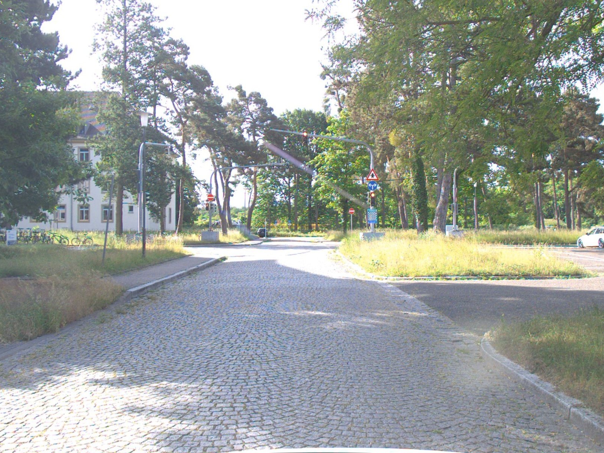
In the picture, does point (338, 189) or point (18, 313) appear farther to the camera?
point (338, 189)

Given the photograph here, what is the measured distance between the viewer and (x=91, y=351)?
8010 mm

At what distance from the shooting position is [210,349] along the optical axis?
7.66m

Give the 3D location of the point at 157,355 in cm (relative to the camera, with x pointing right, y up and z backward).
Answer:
(-174, -149, -742)

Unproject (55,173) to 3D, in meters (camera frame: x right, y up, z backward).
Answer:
(-5.30, 1.08, -13.25)

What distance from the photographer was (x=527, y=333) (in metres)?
7.96

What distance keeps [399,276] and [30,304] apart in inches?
461

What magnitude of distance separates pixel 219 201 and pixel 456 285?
158 ft

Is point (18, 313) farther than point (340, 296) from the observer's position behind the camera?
No

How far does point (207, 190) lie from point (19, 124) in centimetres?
4728

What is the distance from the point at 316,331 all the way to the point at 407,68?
379 centimetres

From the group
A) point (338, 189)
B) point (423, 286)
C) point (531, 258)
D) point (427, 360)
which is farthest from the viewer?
point (338, 189)

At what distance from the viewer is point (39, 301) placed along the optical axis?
32.8ft

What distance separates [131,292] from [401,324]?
672cm

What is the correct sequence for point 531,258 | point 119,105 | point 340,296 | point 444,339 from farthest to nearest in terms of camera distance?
point 119,105 > point 531,258 > point 340,296 > point 444,339

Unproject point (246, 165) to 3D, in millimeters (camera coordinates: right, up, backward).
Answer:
(-5191, 5502, -57545)

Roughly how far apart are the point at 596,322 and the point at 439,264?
38.0 feet

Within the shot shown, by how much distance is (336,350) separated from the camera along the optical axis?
7560 millimetres

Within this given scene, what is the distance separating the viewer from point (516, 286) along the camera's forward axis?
15.3 m

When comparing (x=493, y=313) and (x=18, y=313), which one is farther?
(x=493, y=313)

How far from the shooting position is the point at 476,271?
18.7m

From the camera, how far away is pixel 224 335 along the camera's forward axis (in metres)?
8.59

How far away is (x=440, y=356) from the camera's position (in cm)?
752
